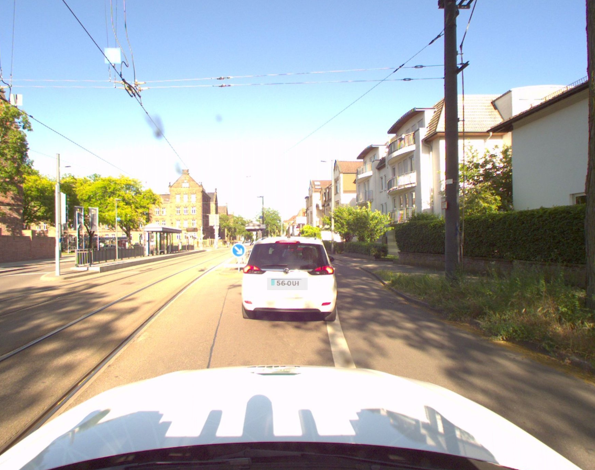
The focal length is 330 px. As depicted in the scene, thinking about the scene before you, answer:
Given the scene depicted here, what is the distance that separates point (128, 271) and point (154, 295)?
9.56 meters

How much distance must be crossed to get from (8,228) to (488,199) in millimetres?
45251

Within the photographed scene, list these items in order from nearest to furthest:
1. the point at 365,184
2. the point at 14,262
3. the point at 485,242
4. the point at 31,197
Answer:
1. the point at 485,242
2. the point at 14,262
3. the point at 365,184
4. the point at 31,197

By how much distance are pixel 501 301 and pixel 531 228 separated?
5.43 m

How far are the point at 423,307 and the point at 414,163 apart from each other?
820 inches

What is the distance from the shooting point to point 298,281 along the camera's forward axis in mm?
5975

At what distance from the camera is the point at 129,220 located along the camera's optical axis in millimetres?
50831

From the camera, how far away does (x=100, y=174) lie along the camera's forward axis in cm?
5587

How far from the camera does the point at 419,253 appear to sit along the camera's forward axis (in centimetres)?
1736

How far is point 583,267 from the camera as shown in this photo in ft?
17.2

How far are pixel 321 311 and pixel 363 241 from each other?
24.7 meters

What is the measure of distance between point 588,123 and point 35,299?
12.6 metres

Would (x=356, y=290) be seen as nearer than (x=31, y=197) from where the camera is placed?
Yes

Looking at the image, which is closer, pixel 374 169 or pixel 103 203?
pixel 374 169

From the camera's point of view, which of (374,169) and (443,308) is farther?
(374,169)

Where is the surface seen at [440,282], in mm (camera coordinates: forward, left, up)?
(8146, -3319, -1101)

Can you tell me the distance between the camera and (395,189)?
28.6 metres

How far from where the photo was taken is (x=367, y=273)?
1626 cm

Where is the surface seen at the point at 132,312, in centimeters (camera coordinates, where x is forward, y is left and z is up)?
(712, 370, -172)

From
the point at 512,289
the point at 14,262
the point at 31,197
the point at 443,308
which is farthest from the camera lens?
the point at 31,197

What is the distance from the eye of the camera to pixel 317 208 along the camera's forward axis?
66.8 metres

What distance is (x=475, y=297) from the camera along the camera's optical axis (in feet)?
21.2

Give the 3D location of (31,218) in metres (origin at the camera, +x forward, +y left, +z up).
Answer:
(54.20, 46.48, 2.86)
